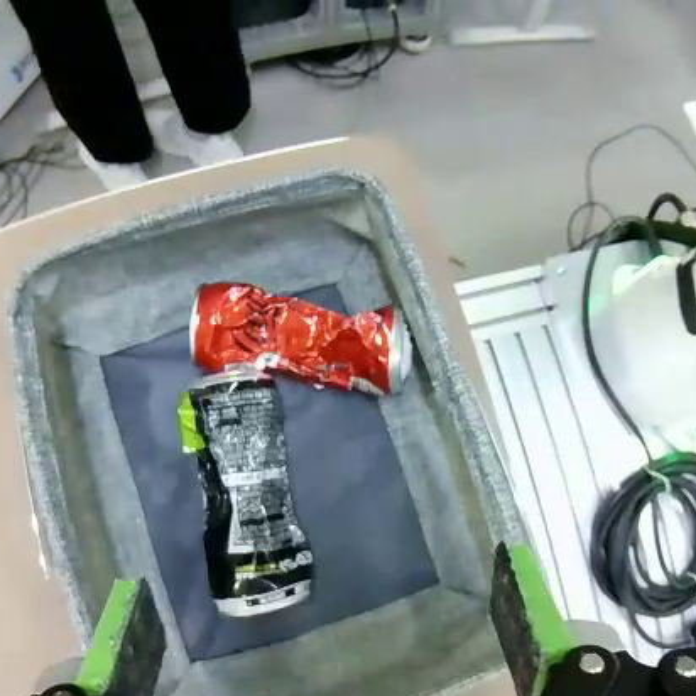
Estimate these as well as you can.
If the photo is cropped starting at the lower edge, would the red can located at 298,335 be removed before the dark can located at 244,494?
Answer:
no
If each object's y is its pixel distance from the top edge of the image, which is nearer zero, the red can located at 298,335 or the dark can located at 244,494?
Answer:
the red can
